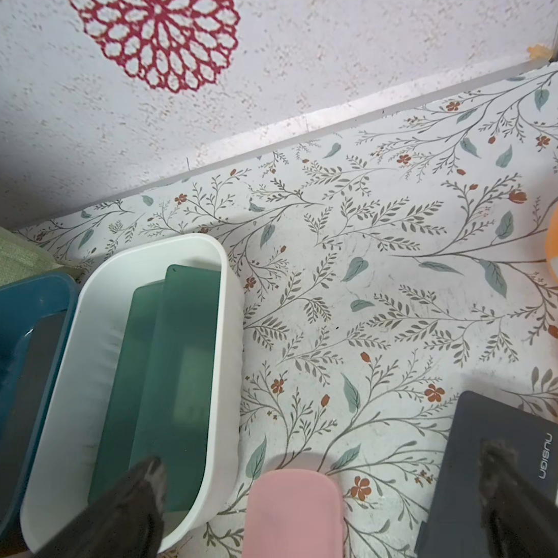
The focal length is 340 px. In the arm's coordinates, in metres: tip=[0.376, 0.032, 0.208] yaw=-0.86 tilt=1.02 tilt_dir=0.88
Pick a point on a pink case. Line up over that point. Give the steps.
Pink case: at (293, 517)
Where the gripper would land: (392, 493)
Error right in the image ~ -0.076 m
Error up in the image ~ -0.015 m
Image right, in the arm's axes = (cos(yaw), sin(yaw)) = (cos(-0.86), sin(-0.86)) = (0.652, -0.758)
Image up, in the arm's axes = (-sin(yaw), cos(yaw)) = (0.758, 0.652)
Move = error right * image right + error up * image up = -0.076 * (0.652, -0.758) + (-0.015) * (0.758, 0.652) = (-0.061, 0.048) m
New position = tip + move = (0.376, 0.032) + (-0.061, 0.048) = (0.315, 0.080) m
Distance to move = sqrt((-0.061)**2 + 0.048**2) = 0.078 m
Lined up before moving (within 0.02 m)? 0.078 >= 0.02, so no
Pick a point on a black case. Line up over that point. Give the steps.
Black case: at (453, 540)
Where the gripper would land: (392, 493)
Error right in the image ~ 0.039 m
Error up in the image ~ -0.025 m
Image right, in the arm's axes = (cos(yaw), sin(yaw)) = (cos(-0.86), sin(-0.86)) = (0.652, -0.758)
Image up, in the arm's axes = (-sin(yaw), cos(yaw)) = (0.758, 0.652)
Move = error right * image right + error up * image up = 0.039 * (0.652, -0.758) + (-0.025) * (0.758, 0.652) = (0.006, -0.046) m
New position = tip + move = (0.376, 0.032) + (0.006, -0.046) = (0.382, -0.014) m
Distance to move = sqrt(0.006**2 + (-0.046)**2) = 0.046 m
Lined up before moving (within 0.02 m)? 0.046 >= 0.02, so no
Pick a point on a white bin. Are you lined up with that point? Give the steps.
White bin: at (56, 498)
Where the gripper would land: (392, 493)
Error right in the image ~ -0.263 m
Error up in the image ~ -0.005 m
Image right, in the arm's axes = (cos(yaw), sin(yaw)) = (cos(-0.86), sin(-0.86)) = (0.652, -0.758)
Image up, in the arm's axes = (-sin(yaw), cos(yaw)) = (0.758, 0.652)
Move = error right * image right + error up * image up = -0.263 * (0.652, -0.758) + (-0.005) * (0.758, 0.652) = (-0.175, 0.196) m
New position = tip + move = (0.376, 0.032) + (-0.175, 0.196) = (0.201, 0.228) m
Distance to move = sqrt((-0.175)**2 + 0.196**2) = 0.263 m
Lined up (within 0.02 m)? 0.263 >= 0.02, so no
